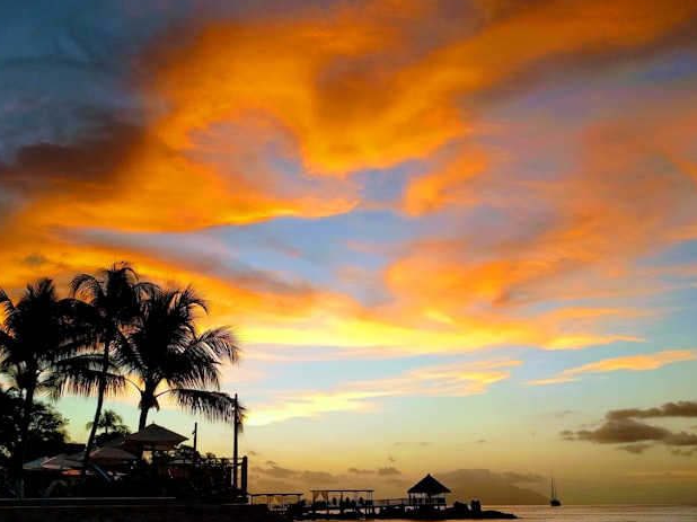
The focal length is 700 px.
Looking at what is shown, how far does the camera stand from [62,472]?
3084cm

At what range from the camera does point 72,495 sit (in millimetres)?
19313

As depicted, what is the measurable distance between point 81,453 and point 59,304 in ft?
23.0

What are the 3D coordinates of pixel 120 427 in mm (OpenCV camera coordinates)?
(-23838, 17525, 70506)

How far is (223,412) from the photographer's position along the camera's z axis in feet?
92.9

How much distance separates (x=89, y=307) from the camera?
99.8 ft

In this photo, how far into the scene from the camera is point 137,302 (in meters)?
30.0

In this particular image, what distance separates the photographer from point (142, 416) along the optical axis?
26609mm

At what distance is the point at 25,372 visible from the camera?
108ft

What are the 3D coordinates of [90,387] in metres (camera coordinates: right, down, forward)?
(-11.57, 5.72, 30.41)

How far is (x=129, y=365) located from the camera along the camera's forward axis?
29.1 meters

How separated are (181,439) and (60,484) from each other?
4006mm

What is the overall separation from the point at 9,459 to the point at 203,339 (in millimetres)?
35804

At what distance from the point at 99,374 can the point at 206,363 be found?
17.4ft

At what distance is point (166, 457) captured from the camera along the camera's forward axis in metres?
23.5

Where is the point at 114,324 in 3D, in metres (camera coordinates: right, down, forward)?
(-10.23, 2.83, 29.86)
